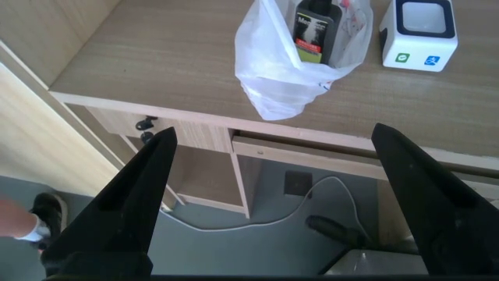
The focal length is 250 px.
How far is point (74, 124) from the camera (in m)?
0.52
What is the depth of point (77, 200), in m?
1.16
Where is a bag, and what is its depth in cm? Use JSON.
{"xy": [283, 81], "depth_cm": 32.1}
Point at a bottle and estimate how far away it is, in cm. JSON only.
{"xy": [317, 18], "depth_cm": 36.1}
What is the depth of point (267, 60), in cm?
30.1
